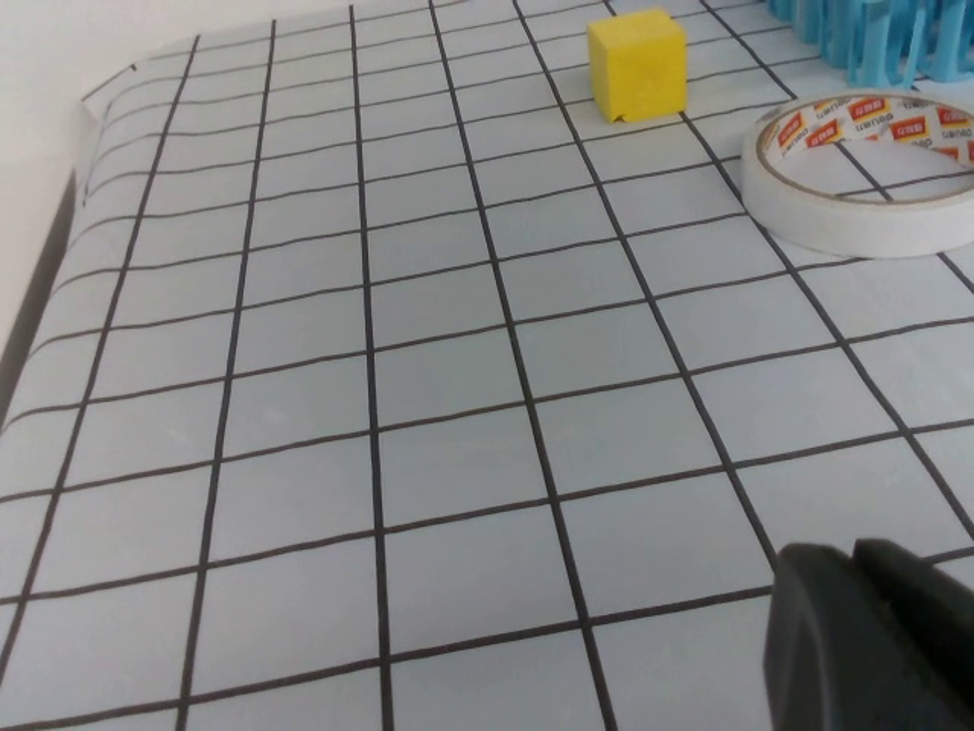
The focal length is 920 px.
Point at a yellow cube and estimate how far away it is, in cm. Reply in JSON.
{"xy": [638, 63], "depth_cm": 41.8}
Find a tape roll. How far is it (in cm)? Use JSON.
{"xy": [822, 221], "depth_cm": 32.9}
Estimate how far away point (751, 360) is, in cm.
29.6
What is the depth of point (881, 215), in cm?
31.8
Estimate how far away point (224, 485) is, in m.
0.282
